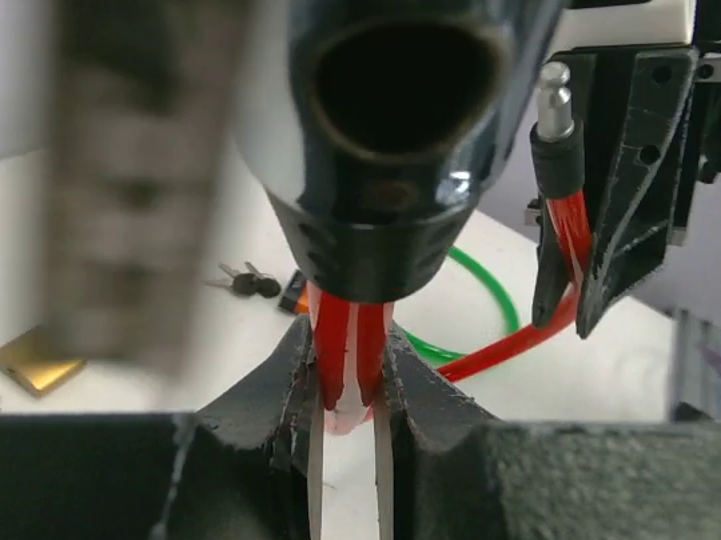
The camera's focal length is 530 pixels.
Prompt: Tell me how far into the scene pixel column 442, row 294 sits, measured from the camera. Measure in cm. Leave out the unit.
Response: 58.6

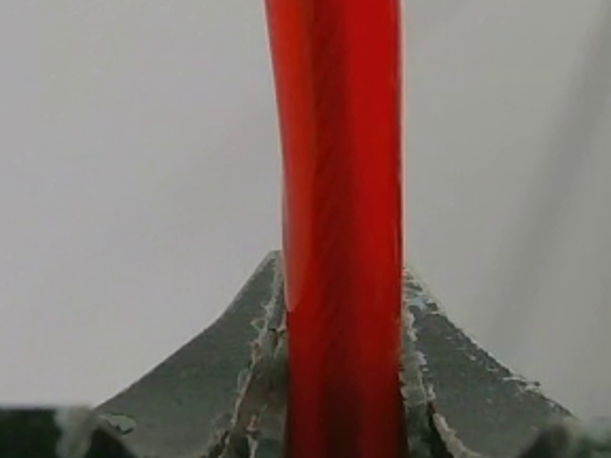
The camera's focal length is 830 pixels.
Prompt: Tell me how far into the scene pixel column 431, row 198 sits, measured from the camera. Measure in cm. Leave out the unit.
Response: 75.3

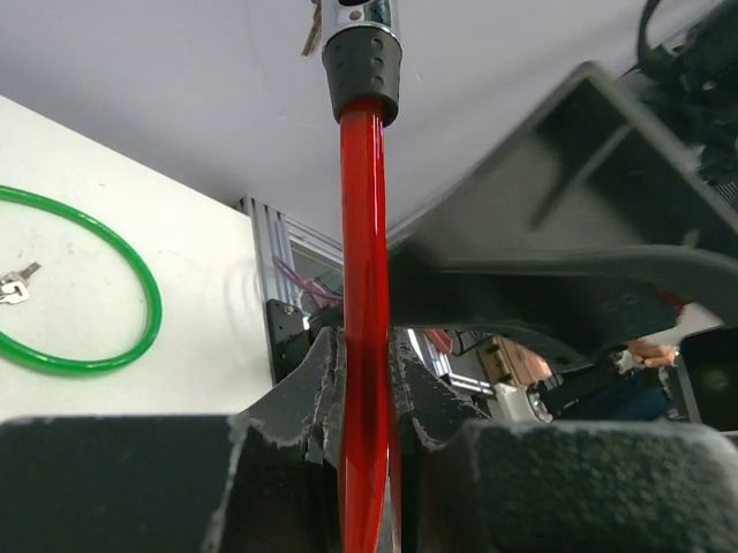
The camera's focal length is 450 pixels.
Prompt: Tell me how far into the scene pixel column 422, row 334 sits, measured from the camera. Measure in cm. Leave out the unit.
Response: 105.2

